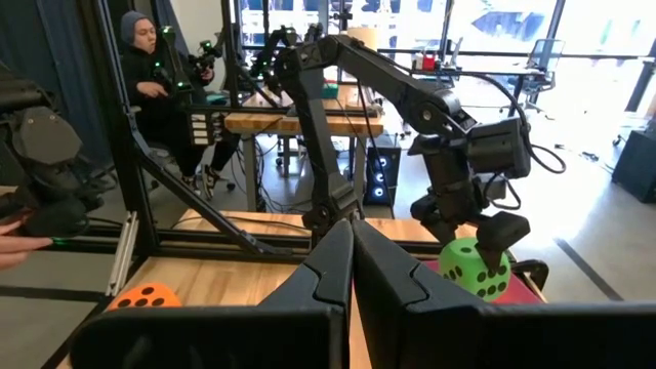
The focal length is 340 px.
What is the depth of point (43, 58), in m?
2.353
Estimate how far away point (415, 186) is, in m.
2.853
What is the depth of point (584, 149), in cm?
358.7
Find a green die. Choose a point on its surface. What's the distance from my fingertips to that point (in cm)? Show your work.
Where the fingertips would meet: at (357, 238), depth: about 10.9 cm
Green die: at (463, 270), depth: about 46.6 cm
Forward = object depth - fingertip depth = 46.6 - 10.9 = 35.7 cm
Right of the fingertips: about 18.4 cm
Down from the fingertips: about 10.5 cm
Straight-line distance = sqrt(forward^2 + right^2 + down^2) = sqrt(35.7^2 + 18.4^2 + 10.5^2) = 41.5 cm
